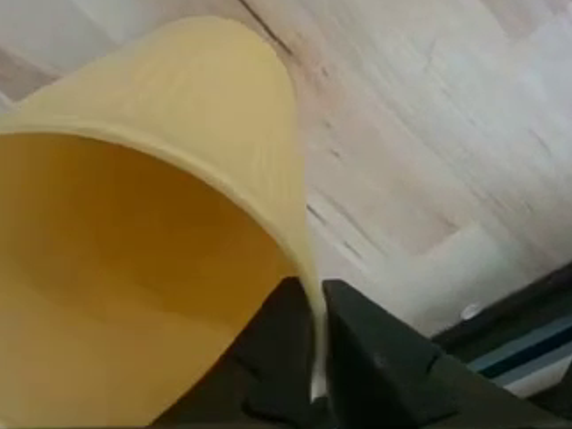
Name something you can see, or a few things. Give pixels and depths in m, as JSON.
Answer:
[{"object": "yellow-orange cup", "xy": [82, 224], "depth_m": 0.148}]

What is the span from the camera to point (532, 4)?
164 millimetres

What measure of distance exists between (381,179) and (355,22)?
0.181ft

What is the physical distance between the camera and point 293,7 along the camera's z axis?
17.0 centimetres

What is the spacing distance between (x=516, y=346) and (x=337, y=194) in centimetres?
8.6

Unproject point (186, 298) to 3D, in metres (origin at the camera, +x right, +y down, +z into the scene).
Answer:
(-0.027, 0.022, 0.155)

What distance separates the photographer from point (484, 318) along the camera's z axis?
0.739 feet

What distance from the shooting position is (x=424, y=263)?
0.218 metres

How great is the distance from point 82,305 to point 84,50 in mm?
87

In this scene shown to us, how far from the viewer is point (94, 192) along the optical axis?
153 mm

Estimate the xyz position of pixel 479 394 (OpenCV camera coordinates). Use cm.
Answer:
(2.2, 2.0, 6.7)

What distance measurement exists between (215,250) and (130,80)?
6.7 cm

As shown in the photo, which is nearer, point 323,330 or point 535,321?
point 323,330

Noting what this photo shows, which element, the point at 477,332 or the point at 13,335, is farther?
the point at 477,332

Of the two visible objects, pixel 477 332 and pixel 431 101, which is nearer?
pixel 431 101

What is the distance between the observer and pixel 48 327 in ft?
0.435

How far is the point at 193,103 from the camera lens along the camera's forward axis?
10.4cm

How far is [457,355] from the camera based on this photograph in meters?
0.224
